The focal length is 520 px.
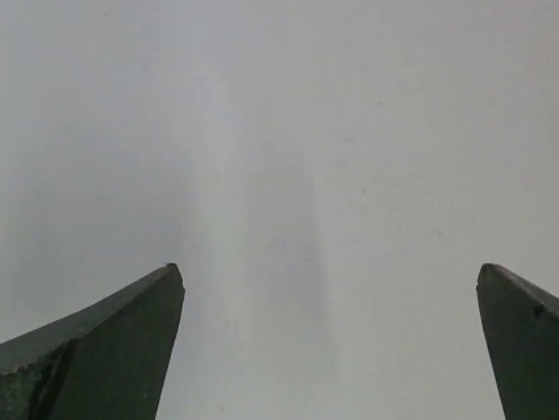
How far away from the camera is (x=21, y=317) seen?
268 millimetres

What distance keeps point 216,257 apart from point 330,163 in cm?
8.9

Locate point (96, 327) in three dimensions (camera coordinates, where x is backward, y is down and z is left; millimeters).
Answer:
(-104, 23, 35)

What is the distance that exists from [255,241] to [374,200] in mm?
78

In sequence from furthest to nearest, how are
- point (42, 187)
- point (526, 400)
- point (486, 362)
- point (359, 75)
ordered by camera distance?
point (359, 75), point (486, 362), point (42, 187), point (526, 400)

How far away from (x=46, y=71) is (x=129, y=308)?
22.3 cm

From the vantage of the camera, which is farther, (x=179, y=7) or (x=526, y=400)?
(x=179, y=7)

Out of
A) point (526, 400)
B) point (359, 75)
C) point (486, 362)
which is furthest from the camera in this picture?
point (359, 75)

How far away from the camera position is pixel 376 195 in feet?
1.037

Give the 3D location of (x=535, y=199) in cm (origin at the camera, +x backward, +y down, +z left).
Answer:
(-33.7, -0.7, -17.6)

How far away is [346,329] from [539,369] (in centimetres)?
19.9

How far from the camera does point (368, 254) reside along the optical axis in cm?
30.7

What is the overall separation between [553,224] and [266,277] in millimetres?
202

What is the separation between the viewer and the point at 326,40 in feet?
1.087

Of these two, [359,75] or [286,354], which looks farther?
[359,75]

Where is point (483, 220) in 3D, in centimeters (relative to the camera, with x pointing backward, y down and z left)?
(-32.6, 0.7, -13.4)

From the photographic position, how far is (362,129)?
1.060 ft

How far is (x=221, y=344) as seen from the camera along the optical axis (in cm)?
28.2

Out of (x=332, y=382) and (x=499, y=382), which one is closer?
(x=499, y=382)

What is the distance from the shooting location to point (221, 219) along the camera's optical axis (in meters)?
0.296

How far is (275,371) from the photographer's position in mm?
284

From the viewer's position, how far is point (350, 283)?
30.2 cm

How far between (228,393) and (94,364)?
0.190 m
